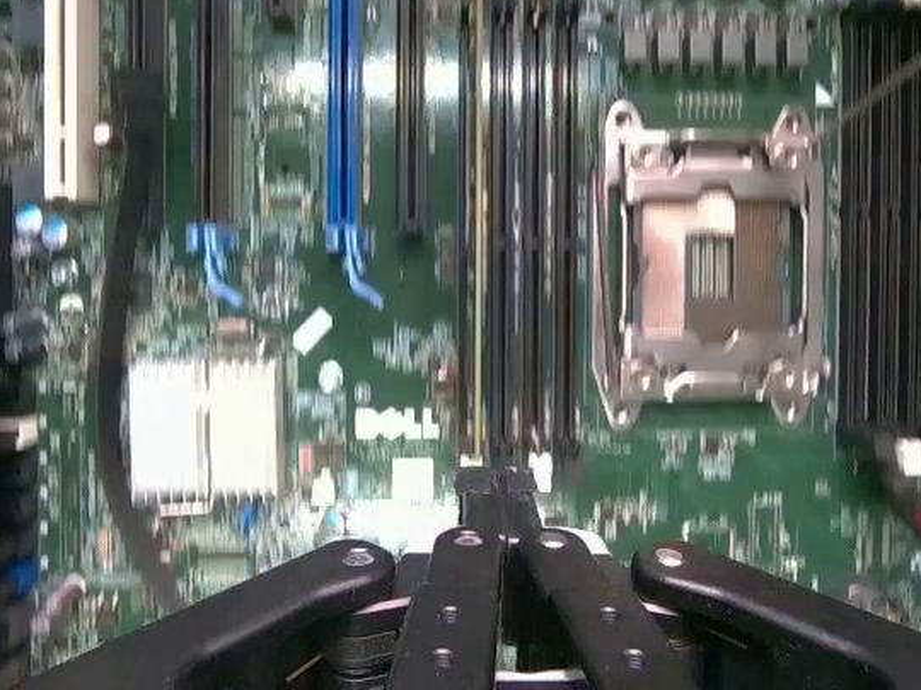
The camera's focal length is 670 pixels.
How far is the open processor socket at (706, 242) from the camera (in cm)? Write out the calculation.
Actual size ≈ 8.6 cm
Opposite edges: (704, 128), (710, 399)
Size in the image = sqrt((710 - 704)^2 + (399 - 128)^2) = 271 px
Distance from the camera = focal length * actual size / size in the image = 670 * 8.6 / 271 = 21.3 cm
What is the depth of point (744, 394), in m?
0.21
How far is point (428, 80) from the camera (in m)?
0.21
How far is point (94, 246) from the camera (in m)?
0.21
